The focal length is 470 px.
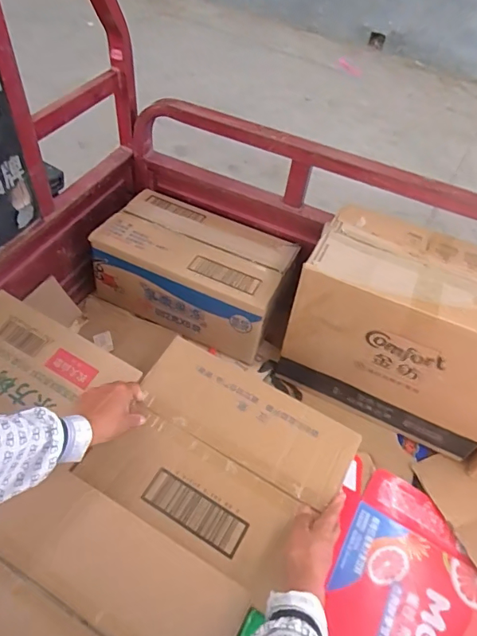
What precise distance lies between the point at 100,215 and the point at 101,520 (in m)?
0.772

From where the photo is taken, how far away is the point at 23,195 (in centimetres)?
86.6

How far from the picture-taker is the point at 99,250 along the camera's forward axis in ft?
3.411

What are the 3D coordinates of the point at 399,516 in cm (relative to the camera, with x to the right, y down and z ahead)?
(30.2, 37.3, 90.5)

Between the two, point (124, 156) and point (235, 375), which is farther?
point (124, 156)

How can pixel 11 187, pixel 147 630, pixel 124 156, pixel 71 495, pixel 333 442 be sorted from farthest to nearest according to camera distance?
pixel 124 156 → pixel 11 187 → pixel 333 442 → pixel 71 495 → pixel 147 630

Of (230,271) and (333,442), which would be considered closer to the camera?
(333,442)

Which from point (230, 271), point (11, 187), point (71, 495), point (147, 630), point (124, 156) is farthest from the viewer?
point (124, 156)

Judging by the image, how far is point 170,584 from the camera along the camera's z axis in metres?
0.572

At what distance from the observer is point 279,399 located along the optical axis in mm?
796

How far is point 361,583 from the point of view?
0.820 meters

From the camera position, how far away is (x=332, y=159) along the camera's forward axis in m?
0.924

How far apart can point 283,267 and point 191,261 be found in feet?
0.658

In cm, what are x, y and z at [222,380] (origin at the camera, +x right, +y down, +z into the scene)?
(-2.8, 10.6, 80.6)

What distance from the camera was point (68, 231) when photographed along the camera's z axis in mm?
1071

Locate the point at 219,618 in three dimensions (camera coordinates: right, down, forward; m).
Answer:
(-0.022, 0.346, 0.548)

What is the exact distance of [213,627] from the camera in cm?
54.2

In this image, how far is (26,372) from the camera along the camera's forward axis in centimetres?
76.6

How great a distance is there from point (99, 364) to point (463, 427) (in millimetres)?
689

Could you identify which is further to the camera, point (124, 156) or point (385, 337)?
point (124, 156)

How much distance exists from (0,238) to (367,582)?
892 millimetres

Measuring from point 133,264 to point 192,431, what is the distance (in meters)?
0.435

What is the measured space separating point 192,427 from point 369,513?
0.400 metres
